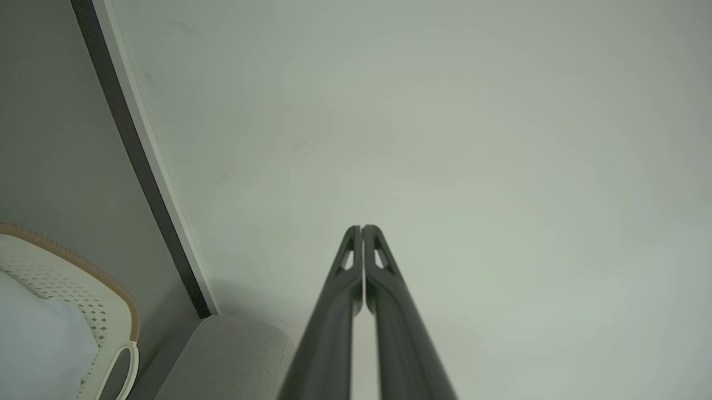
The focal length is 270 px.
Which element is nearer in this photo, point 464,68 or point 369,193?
point 464,68

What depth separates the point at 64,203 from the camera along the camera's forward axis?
17.46 inches

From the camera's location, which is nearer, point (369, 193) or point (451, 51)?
point (451, 51)

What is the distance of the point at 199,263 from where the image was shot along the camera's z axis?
738 mm

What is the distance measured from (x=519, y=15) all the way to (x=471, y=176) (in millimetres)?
296

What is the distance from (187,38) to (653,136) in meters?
0.916

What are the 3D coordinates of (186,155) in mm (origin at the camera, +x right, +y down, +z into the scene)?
(-367, -121, 581)

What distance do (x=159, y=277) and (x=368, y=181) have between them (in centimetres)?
58.3

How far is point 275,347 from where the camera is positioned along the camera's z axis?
0.659 metres

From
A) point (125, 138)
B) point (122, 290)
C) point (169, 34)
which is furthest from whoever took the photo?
point (125, 138)

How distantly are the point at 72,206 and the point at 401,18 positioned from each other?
0.658 metres

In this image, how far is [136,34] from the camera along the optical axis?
18.25 inches

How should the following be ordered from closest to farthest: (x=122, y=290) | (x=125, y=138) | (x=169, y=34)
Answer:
(x=122, y=290) < (x=169, y=34) < (x=125, y=138)

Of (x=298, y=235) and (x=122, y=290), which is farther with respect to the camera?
(x=298, y=235)

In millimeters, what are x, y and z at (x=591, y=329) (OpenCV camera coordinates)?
(720, 363, 803)

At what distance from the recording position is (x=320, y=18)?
451 mm

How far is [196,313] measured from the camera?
2.720 ft

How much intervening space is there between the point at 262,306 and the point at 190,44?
0.681 meters

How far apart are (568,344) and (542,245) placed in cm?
44.3

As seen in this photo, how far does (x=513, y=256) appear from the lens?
2.271 ft

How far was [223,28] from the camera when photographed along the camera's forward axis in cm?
46.0

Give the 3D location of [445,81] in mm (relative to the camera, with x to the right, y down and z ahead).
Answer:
(164, -240, 497)

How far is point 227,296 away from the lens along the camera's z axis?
0.804m
